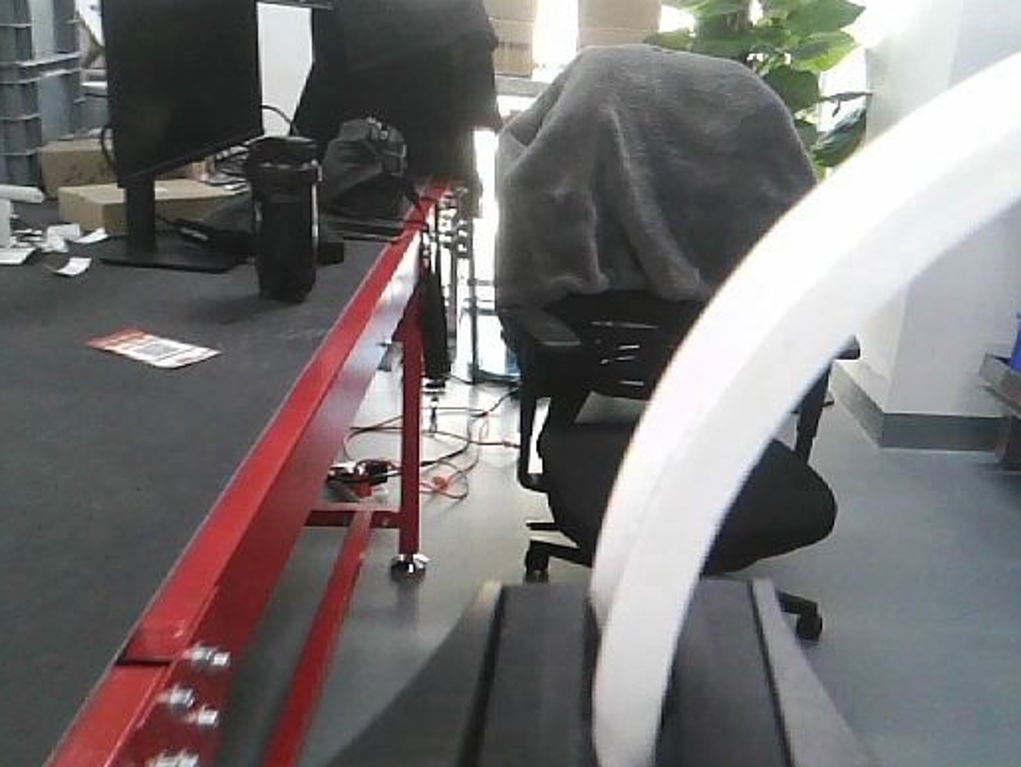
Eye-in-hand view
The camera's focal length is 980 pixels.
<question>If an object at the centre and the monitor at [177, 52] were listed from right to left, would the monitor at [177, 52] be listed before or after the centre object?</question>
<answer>after</answer>
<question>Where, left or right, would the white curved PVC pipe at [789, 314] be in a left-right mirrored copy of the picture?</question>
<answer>left</answer>
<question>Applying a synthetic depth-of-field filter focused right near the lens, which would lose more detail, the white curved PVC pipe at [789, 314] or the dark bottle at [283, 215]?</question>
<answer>the dark bottle</answer>
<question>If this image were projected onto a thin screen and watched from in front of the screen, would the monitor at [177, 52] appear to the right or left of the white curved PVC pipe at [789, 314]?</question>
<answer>left</answer>
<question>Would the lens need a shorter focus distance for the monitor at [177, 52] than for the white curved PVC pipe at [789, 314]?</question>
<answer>no</answer>
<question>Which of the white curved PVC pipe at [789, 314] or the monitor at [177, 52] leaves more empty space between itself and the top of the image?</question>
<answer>the white curved PVC pipe</answer>
